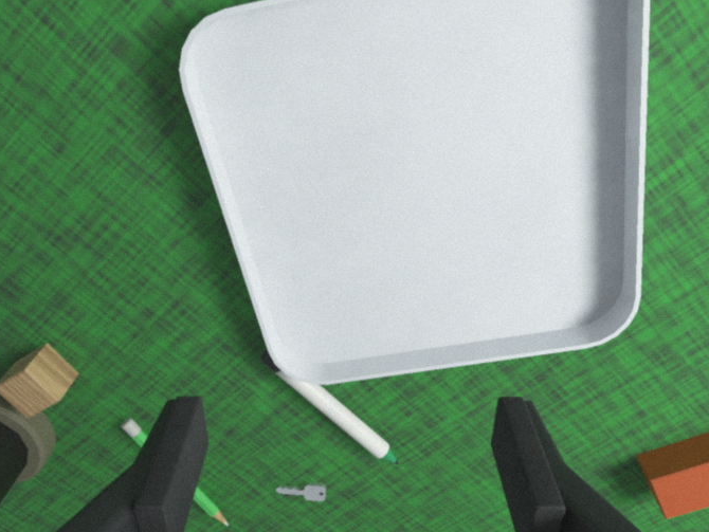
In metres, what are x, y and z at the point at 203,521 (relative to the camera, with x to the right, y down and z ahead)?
(-0.137, 0.232, 0.528)

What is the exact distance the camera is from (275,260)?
39.8 centimetres

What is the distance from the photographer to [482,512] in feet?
1.68

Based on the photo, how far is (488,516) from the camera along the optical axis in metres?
0.51

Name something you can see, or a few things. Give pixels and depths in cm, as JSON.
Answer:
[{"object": "block", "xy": [691, 472], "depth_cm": 44.4}, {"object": "key", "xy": [308, 491], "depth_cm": 50.1}, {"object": "tray", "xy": [429, 167], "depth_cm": 36.4}, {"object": "cube", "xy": [36, 381], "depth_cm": 41.5}, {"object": "marker", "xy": [335, 413], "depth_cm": 44.6}, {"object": "pencil", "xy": [200, 495], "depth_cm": 50.2}]

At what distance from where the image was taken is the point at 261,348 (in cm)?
43.6

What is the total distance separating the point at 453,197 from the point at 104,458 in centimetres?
36.6

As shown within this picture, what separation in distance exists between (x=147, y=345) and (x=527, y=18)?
33.9 centimetres

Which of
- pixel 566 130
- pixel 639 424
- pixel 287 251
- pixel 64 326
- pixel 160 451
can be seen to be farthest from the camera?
pixel 639 424

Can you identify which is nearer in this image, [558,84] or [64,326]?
[558,84]

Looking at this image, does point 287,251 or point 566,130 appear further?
point 287,251

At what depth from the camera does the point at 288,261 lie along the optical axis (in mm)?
398

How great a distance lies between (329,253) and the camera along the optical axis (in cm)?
39.4

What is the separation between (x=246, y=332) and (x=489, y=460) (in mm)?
228

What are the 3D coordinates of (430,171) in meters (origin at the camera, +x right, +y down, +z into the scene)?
(0.047, -0.059, 0.366)

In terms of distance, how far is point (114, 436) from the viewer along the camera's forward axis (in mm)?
482

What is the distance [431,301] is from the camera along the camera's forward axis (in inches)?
16.13

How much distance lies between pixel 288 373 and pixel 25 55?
259mm
